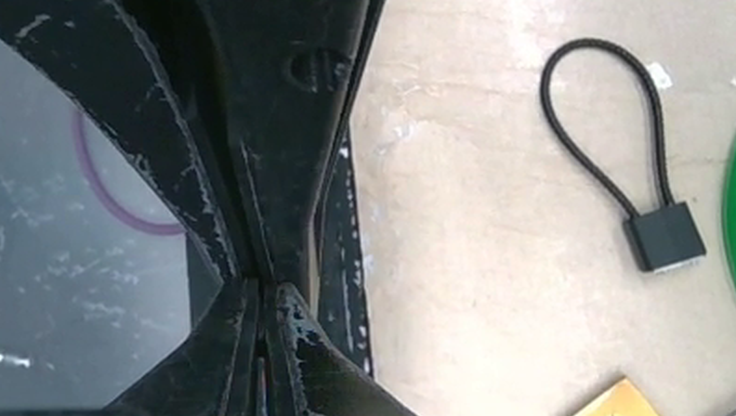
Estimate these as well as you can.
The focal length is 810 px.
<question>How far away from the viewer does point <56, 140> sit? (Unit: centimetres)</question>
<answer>Roughly 52.4 centimetres.</answer>
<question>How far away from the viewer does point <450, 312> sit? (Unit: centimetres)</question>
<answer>Roughly 49.2 centimetres.</answer>
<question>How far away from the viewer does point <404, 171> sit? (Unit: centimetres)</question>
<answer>Roughly 50.0 centimetres.</answer>
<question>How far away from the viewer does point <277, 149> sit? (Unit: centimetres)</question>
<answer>Roughly 11.9 centimetres.</answer>
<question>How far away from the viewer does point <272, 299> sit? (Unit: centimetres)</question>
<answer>Roughly 12.7 centimetres.</answer>
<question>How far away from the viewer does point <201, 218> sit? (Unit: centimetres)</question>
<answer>Roughly 13.4 centimetres.</answer>
